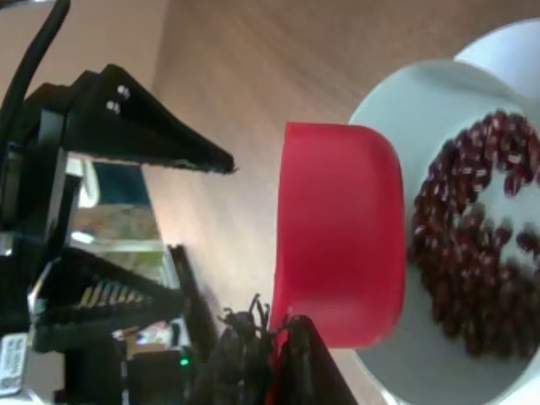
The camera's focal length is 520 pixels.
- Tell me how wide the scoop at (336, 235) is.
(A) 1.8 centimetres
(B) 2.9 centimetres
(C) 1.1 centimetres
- (B) 2.9 centimetres
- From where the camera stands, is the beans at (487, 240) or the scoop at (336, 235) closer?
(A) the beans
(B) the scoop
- (B) the scoop
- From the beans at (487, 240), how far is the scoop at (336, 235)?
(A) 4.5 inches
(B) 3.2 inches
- (A) 4.5 inches
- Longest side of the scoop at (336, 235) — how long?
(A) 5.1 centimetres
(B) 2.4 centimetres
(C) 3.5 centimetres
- (A) 5.1 centimetres
